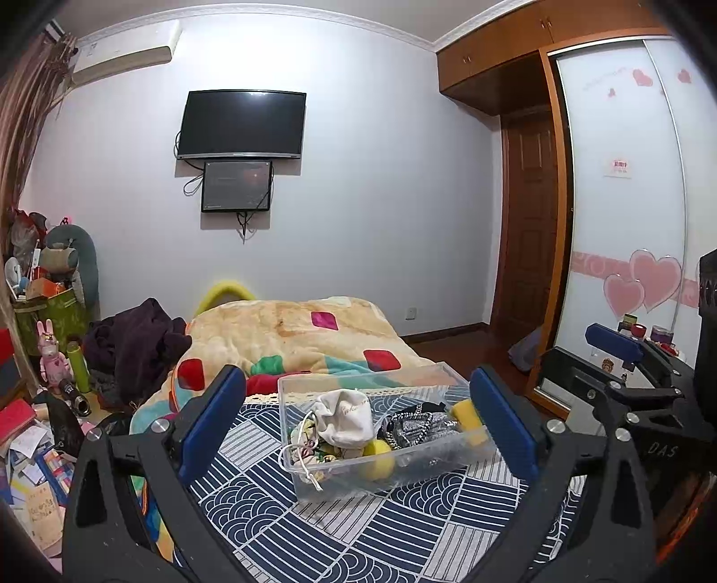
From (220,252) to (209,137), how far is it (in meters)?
0.673

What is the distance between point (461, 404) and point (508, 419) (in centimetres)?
26.9

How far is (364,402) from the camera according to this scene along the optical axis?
27.5 centimetres

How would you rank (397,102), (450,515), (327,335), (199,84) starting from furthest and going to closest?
1. (397,102)
2. (199,84)
3. (327,335)
4. (450,515)

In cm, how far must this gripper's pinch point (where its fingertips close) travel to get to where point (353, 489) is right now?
19.6

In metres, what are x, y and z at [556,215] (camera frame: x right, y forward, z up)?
(1.458, 1.603, 0.555)

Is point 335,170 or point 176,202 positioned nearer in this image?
point 176,202

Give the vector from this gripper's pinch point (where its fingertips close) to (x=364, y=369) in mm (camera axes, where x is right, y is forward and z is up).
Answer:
(13, 528, -160)

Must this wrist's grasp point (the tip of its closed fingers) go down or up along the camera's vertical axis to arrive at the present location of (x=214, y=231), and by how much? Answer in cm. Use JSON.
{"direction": "up", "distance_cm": 37.1}

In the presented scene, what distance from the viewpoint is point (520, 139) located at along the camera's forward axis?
1.789 meters

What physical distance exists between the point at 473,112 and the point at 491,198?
2.648 ft

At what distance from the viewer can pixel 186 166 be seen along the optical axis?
1231 millimetres

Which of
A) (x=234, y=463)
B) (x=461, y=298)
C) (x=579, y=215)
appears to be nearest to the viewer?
(x=234, y=463)

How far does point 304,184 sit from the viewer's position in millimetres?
1542

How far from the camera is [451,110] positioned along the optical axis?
181.3 cm

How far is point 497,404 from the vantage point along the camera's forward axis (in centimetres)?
8.6

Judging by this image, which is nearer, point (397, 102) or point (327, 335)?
point (327, 335)

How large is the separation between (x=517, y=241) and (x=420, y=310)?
1010mm

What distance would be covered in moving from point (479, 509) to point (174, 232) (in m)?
1.707

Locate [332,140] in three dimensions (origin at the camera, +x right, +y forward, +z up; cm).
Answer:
(-16.6, 153.7, 93.5)

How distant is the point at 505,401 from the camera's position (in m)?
0.084

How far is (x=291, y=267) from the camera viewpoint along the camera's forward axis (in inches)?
64.34

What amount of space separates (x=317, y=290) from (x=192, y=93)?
4.887 ft

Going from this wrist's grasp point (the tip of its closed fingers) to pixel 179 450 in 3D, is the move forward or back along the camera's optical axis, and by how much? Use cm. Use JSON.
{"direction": "back", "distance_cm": 7.2}

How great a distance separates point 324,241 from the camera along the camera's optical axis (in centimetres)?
167.7

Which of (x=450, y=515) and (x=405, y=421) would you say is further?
(x=405, y=421)

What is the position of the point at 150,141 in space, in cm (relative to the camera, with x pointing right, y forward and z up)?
(-121.9, 108.7, 86.5)
